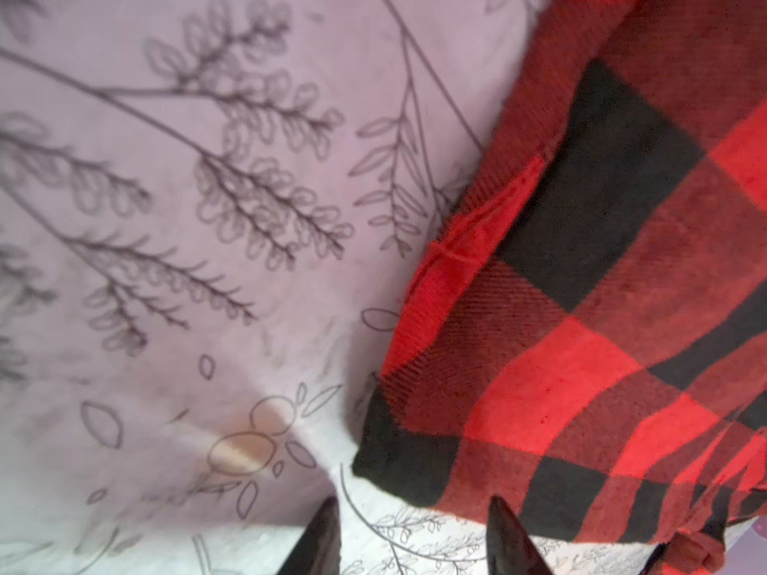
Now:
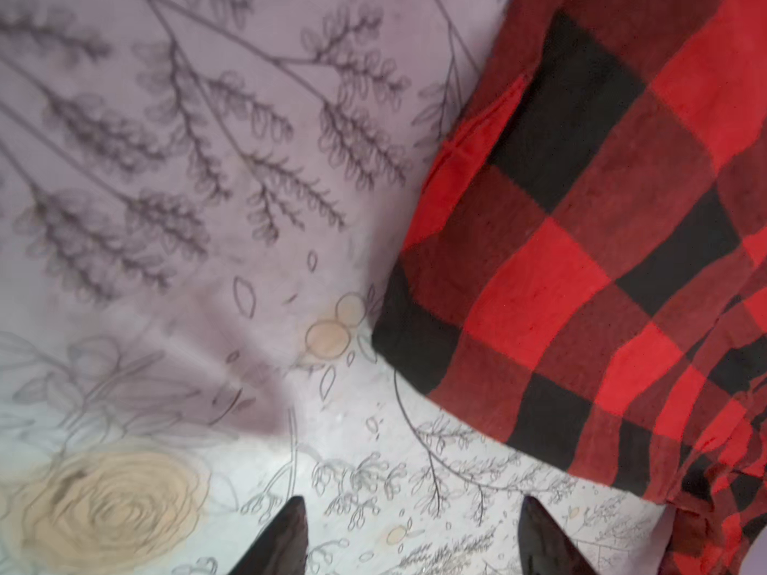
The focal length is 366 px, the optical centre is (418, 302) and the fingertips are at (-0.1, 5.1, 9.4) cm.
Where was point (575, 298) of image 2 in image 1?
[598, 385]
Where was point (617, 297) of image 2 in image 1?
[648, 381]
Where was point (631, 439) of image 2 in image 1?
[649, 498]
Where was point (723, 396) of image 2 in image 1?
[746, 434]
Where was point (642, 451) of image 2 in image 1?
[657, 505]
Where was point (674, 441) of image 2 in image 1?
[690, 484]
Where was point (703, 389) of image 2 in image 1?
[727, 432]
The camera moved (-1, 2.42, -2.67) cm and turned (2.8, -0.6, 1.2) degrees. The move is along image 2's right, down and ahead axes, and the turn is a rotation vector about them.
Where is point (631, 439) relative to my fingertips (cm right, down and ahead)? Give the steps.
Same point in image 1: (649, 498)
Lens distortion: small
Without the rotation = (649, 498) rotated by (-2.8, 0.6, -1.2) degrees = (665, 518)
Shift in y = 518 - 439 = 79 px
Pixels from centre = 518 - 302 = 216 px
Depth = (focal length * move down - pixels from centre * move ahead) / shift = (366 * 2.42 - 216 * (-2.67)) / 79 = (885.72 - (-576.72)) / 79 = 1462.44 / 79 = 18.5 cm
Right of the camera: about 10.8 cm
Down from the camera: about 6.5 cm
Offset = (right, down, depth) - fingertips = (10.8, 6.5, 18.5) - (-0.1, 5.1, 9.4) = (10.9, 1.4, 9.1) cm
If I closed now, would that point be between the fingertips? no
